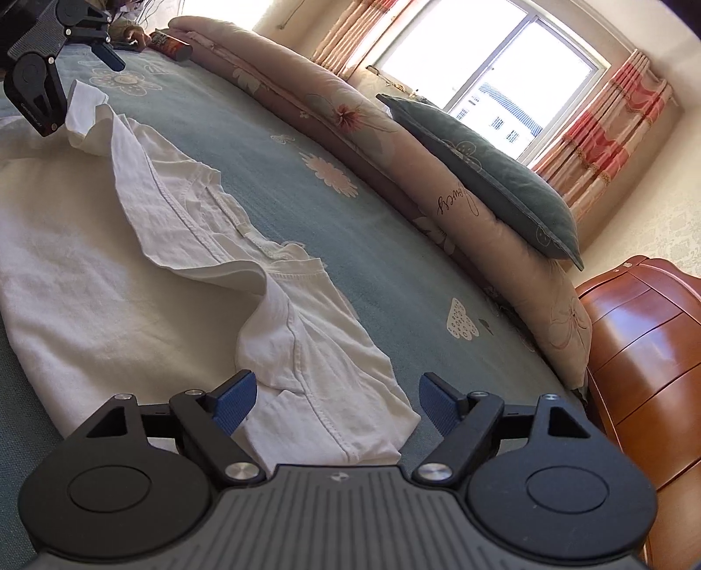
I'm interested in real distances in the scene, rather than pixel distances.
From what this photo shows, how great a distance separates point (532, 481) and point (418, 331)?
1.168 ft

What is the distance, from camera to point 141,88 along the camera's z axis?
434mm

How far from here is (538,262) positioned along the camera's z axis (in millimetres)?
732

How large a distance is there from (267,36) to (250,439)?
271.9cm

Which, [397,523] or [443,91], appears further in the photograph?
[443,91]

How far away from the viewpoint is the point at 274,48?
79.8 cm

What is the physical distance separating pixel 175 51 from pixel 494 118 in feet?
7.101

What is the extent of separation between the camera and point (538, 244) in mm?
737

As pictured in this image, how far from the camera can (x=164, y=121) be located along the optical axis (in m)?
0.392

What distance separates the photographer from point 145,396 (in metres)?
0.153

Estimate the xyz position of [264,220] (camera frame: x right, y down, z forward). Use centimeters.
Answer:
(-8.7, -9.3, 36.5)

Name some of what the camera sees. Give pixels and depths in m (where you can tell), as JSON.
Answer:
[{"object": "wooden headboard", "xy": [648, 350]}, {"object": "can", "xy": [171, 44], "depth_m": 0.711}, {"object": "grey-green pillow", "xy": [482, 175], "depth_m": 0.755}, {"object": "long pink floral bolster", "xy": [460, 193], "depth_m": 0.724}]

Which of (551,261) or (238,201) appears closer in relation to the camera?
(238,201)

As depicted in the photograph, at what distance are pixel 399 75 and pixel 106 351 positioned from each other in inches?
106.29

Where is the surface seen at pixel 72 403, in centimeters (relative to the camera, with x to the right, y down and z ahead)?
(-13.9, 5.3, 12.1)

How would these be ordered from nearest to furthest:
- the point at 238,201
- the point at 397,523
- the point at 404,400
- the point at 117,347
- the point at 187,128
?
the point at 397,523 < the point at 117,347 < the point at 404,400 < the point at 238,201 < the point at 187,128

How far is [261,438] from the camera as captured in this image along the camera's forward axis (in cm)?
15.3

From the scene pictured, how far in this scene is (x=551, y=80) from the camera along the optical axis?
1.638 m
